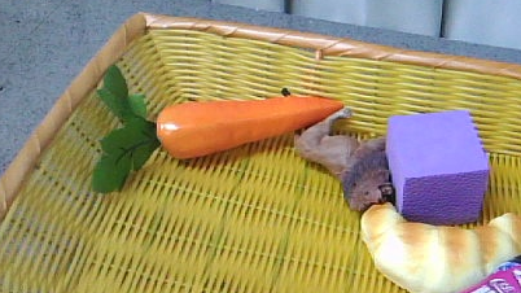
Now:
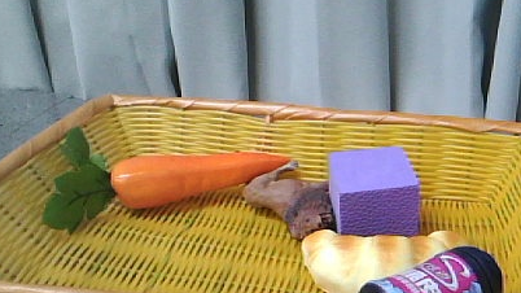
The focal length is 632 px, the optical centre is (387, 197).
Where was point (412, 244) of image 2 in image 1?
[480, 242]
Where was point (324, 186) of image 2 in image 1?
[381, 145]
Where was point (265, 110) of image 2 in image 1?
[315, 44]
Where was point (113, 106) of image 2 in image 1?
[146, 29]
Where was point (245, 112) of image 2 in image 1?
[293, 44]
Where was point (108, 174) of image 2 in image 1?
[153, 124]
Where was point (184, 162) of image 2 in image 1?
[232, 111]
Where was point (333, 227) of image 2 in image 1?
[393, 201]
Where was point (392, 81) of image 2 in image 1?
out of view
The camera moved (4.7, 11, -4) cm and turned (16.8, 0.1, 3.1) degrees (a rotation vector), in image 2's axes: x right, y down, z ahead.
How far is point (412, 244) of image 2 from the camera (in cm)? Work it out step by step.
In image 1: (480, 242)
Lens distortion: small
Corrected for the turn = (480, 242) rotated by (-16.8, -0.1, -3.1) degrees = (493, 432)
Shift in y = 432 − 244 = 188 px
Pixels from centre = 432 − 197 = 235 px
Depth = (focal length × move down − pixels from centre × move ahead) / shift = (632 × 11 − 235 × (-4)) / 188 = (6952 − (-940)) / 188 = 7892 / 188 = 42.0 cm
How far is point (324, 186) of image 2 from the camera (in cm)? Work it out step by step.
In image 1: (381, 145)
Lens distortion: small
Corrected for the turn = (381, 145) rotated by (-16.8, -0.1, -3.1) degrees = (382, 333)
Shift in y = 333 − 186 = 147 px
Pixels from centre = 333 − 197 = 136 px
Depth = (focal length × move down − pixels from centre × move ahead) / shift = (632 × 11 − 136 × (-4)) / 147 = (6952 − (-544)) / 147 = 7496 / 147 = 51.0 cm
